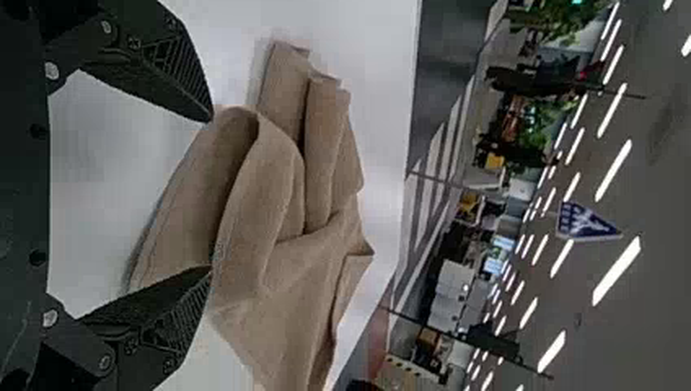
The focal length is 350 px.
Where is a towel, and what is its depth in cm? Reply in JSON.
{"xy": [269, 178], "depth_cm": 27.1}
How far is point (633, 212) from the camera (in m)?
4.735
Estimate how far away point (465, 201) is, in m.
8.587
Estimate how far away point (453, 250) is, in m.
8.798
